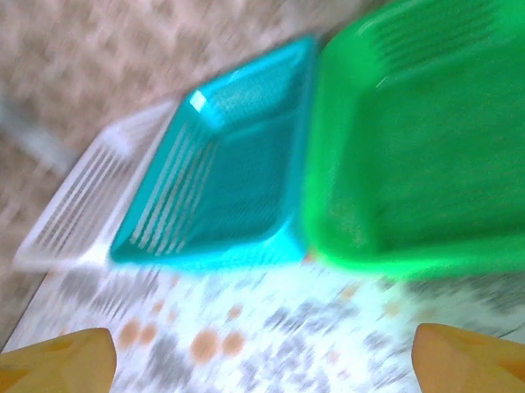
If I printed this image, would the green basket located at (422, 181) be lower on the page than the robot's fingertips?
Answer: no
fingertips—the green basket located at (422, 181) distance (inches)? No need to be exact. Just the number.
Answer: 13
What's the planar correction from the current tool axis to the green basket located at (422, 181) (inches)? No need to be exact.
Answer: right 7 / down 2
